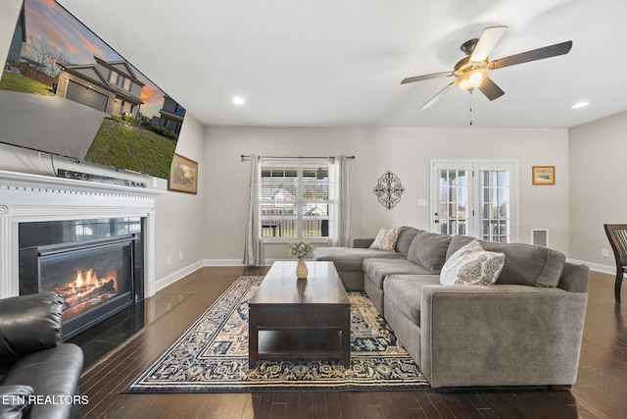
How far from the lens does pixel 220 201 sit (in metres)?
5.19

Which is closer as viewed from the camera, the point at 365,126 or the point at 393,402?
the point at 393,402

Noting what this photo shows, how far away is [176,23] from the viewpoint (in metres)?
2.24

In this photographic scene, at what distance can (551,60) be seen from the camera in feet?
9.30

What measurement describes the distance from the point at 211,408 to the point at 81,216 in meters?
2.07

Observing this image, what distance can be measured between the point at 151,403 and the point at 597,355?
317 cm

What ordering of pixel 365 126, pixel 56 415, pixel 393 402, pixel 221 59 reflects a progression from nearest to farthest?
pixel 56 415
pixel 393 402
pixel 221 59
pixel 365 126

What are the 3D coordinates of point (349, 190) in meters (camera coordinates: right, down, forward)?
(0.69, -0.36, 5.14)

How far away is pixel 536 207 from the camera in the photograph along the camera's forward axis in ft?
17.3

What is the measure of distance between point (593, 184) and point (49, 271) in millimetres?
7807

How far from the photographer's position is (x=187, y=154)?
14.8 ft

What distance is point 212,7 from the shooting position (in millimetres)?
2066

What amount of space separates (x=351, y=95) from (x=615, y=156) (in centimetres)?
475

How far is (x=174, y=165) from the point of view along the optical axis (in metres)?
4.09

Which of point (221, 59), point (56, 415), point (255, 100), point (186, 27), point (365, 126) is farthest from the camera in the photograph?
point (365, 126)

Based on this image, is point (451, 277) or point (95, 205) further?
point (95, 205)

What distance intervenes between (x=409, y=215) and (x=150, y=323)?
4.49 m

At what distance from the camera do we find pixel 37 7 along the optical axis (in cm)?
167

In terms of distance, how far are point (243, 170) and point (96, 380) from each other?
392 cm

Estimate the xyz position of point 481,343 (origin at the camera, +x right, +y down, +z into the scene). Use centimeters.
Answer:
(102, 82, 161)

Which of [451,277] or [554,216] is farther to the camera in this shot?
[554,216]

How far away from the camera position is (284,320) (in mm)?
1838

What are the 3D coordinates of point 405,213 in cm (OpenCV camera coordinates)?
(181, 8, 523)
